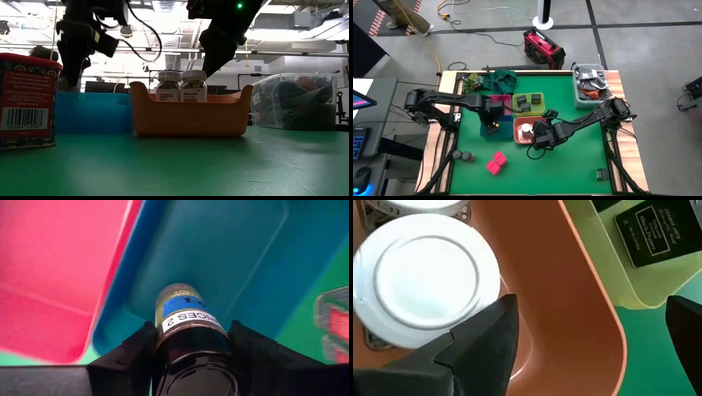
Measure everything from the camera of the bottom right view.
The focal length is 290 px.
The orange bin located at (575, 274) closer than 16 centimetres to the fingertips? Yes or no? Yes.
